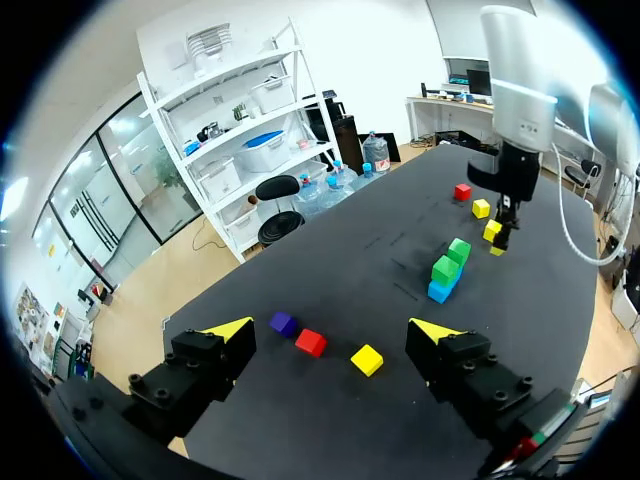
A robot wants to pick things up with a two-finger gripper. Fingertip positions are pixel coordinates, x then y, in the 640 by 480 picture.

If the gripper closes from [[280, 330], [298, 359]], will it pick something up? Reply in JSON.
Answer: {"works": false, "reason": "slips"}

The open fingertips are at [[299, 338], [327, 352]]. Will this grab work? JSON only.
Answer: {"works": true}

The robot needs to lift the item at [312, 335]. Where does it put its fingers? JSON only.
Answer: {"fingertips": [[303, 325], [323, 368]]}

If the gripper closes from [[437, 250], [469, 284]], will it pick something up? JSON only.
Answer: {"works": true}

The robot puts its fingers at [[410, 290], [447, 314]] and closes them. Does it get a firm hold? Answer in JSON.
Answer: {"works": false, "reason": "misses"}

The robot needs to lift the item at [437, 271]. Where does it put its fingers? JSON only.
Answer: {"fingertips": [[431, 260], [468, 280]]}

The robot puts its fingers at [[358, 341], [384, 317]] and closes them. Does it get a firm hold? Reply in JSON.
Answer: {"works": false, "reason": "misses"}

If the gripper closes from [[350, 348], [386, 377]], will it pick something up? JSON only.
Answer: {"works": true}

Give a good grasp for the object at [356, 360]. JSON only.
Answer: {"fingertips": [[354, 375], [381, 349]]}

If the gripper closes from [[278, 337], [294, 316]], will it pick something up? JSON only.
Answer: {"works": true}

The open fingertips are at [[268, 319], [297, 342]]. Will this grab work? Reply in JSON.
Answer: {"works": true}

